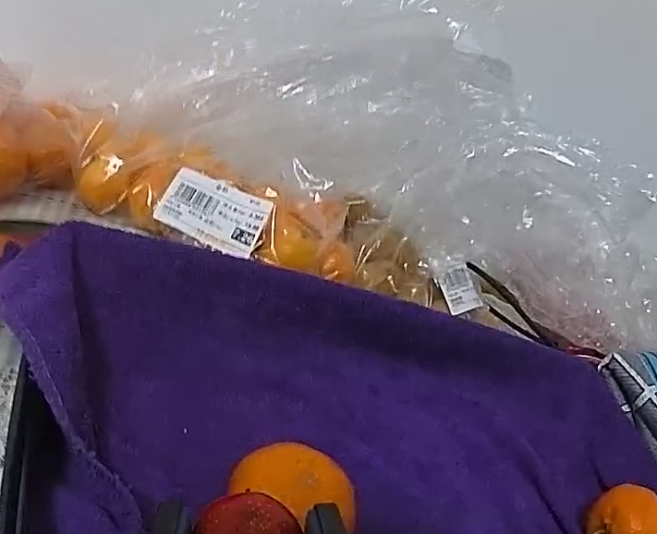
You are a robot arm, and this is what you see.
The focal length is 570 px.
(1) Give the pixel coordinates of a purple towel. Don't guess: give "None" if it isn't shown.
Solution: [349, 382]
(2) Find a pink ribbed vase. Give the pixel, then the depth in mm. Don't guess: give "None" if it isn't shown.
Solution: None
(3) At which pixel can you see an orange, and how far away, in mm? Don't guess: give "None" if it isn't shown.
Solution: [298, 474], 157 mm
